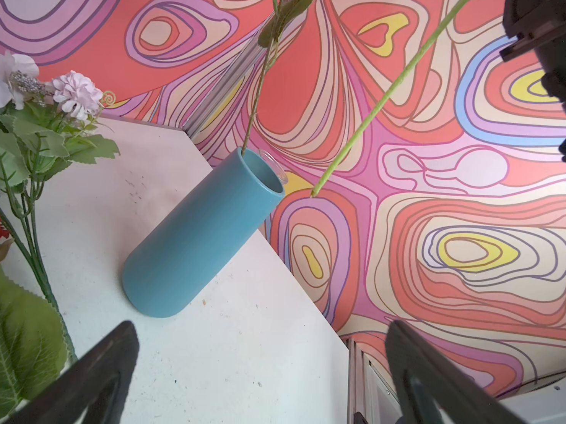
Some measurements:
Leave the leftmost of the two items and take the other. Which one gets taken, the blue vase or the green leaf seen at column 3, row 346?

the blue vase

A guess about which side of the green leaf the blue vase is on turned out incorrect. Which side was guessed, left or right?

left

